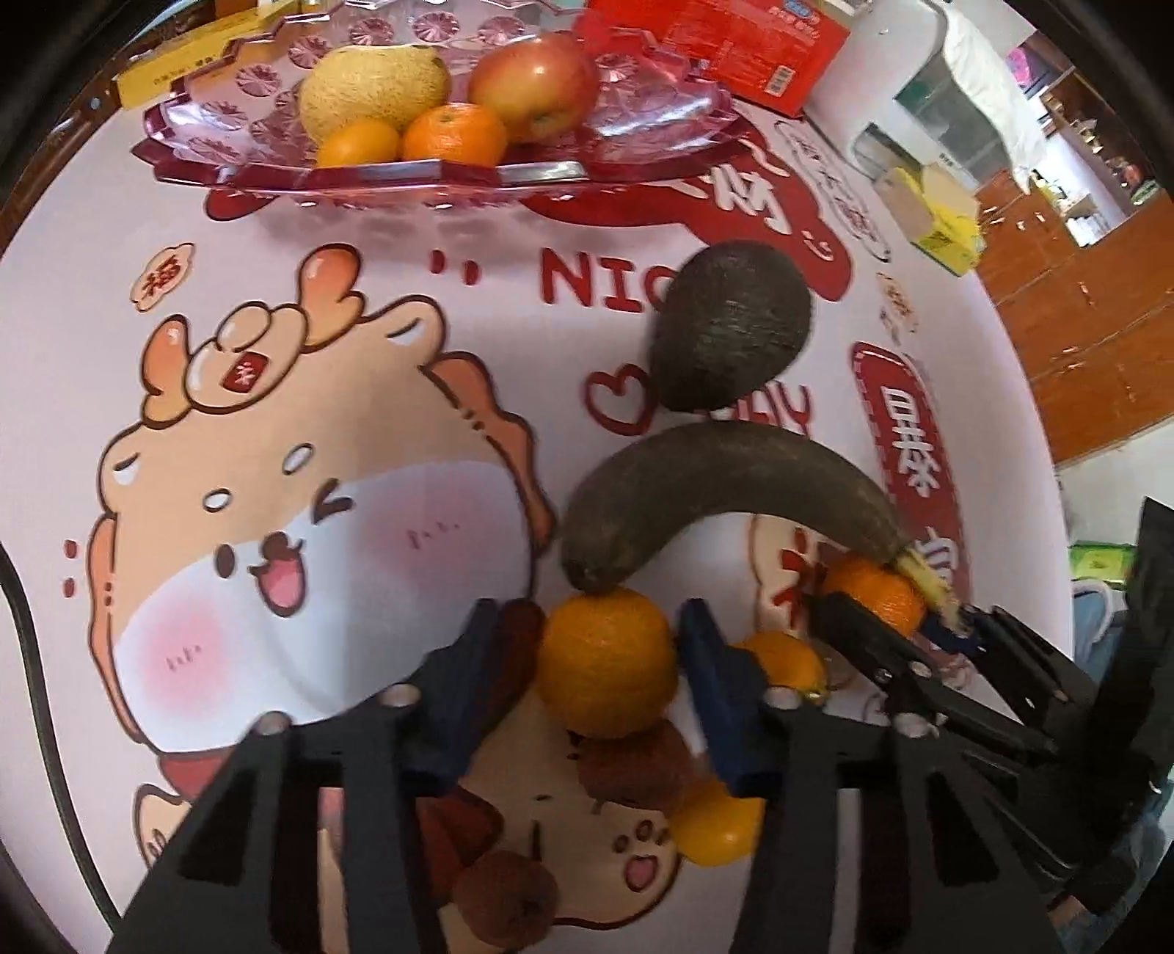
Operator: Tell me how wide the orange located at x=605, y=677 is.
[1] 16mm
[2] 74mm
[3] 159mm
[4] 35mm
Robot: 4
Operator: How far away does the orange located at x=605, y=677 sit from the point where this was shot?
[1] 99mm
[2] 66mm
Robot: 1
